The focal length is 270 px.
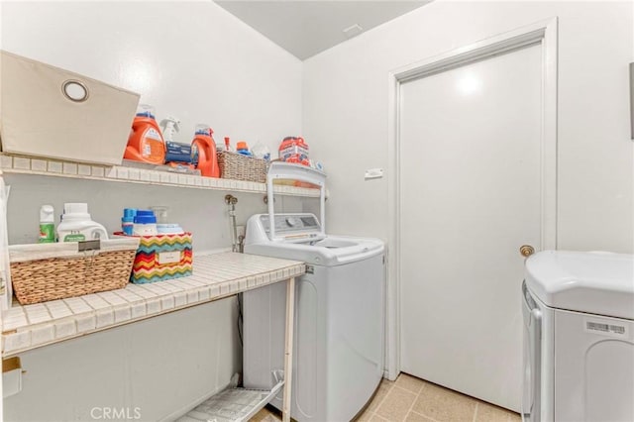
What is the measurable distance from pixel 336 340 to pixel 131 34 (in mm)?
1774

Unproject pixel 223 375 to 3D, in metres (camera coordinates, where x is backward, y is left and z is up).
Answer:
(-1.57, 0.55, -0.96)

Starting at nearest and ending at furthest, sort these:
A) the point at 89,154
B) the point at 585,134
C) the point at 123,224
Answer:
1. the point at 89,154
2. the point at 123,224
3. the point at 585,134

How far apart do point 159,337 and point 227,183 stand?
82 centimetres

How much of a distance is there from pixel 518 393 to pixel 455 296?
1.84ft

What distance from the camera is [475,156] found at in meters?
1.60

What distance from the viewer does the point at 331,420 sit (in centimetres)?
126

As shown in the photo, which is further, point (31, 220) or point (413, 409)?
point (413, 409)

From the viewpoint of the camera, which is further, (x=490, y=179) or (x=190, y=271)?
(x=490, y=179)

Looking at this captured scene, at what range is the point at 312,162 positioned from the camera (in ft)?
6.74

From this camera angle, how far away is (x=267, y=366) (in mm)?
1422

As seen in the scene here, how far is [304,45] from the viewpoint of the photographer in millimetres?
2066

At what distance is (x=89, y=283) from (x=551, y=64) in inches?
84.1

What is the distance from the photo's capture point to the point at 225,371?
1579 mm

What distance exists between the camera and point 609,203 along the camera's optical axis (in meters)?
1.21

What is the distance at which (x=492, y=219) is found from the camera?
1545 mm

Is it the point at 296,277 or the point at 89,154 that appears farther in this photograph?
the point at 296,277

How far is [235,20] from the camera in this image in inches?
70.0

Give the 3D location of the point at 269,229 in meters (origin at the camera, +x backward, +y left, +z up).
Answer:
(-1.64, 0.29, -0.11)

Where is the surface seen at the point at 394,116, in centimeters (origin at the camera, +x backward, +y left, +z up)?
(-184, -53, 65)

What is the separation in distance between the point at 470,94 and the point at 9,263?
2123mm

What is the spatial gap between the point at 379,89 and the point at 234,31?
3.43 feet

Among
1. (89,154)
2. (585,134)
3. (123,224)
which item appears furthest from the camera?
(585,134)
